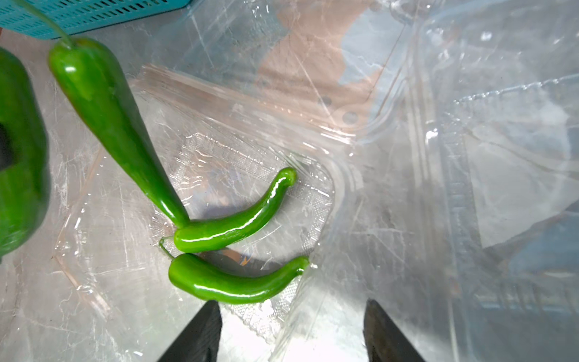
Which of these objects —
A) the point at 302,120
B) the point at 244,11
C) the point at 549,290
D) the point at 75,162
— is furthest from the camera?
the point at 75,162

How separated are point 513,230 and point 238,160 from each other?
0.171 m

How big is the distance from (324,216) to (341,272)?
33 mm

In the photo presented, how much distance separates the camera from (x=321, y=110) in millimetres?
171

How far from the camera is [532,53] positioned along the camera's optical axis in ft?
0.425

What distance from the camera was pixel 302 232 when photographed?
16.4 centimetres

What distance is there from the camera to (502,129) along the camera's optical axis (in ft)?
0.426

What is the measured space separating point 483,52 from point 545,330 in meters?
0.135

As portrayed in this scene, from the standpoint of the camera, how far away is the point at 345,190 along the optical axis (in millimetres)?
157

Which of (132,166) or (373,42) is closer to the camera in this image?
(132,166)

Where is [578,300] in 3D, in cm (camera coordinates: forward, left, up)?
(11.1, -12.9, -5.0)

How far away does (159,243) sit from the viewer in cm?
20.7

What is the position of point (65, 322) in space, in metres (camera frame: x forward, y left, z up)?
(0.240, 0.214, -0.126)

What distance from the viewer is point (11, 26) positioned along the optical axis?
30.0 centimetres

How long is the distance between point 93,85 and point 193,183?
10.7 cm

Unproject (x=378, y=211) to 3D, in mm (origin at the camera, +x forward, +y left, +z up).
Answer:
(148, -53, -17)

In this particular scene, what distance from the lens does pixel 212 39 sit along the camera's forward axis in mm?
222

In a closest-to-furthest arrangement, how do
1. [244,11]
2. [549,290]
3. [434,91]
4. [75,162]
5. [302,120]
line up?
[549,290] → [434,91] → [302,120] → [244,11] → [75,162]

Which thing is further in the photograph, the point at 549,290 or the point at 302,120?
the point at 302,120

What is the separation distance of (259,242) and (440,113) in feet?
0.451

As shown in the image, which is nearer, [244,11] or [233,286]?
[233,286]

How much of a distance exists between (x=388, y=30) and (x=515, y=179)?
111 mm

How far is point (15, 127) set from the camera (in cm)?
8.9
